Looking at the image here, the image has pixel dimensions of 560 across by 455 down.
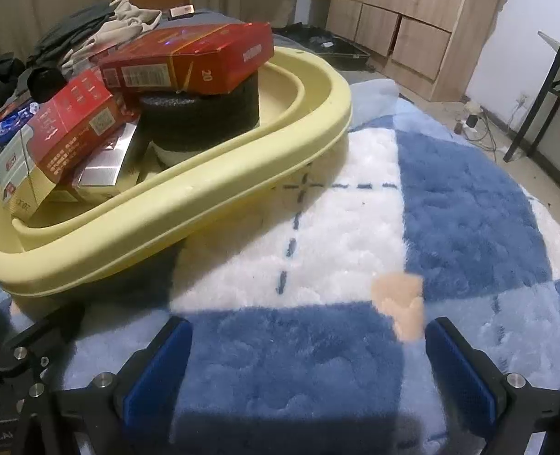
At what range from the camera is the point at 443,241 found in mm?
121

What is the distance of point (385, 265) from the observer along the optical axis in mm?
120

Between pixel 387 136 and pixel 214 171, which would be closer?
pixel 214 171

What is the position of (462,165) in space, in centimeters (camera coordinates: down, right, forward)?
(-4.2, 11.6, 15.1)

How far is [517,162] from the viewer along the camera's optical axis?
107.6cm

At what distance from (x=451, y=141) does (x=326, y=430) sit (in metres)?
0.196

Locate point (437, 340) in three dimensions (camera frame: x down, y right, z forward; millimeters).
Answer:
(43, 60, 88)

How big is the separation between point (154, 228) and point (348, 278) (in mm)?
86

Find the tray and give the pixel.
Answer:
(195, 211)

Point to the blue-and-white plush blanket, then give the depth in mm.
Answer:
(443, 211), 130 mm

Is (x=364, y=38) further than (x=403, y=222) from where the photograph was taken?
Yes

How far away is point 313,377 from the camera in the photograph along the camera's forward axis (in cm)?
9.5

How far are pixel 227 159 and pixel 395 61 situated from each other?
1.784 meters

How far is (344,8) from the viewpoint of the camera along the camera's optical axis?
4.941ft

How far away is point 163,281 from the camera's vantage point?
123mm

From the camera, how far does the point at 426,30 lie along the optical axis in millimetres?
1125

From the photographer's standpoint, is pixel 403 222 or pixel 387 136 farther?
pixel 387 136

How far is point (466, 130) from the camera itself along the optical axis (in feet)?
3.708

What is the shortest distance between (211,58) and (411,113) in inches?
5.92
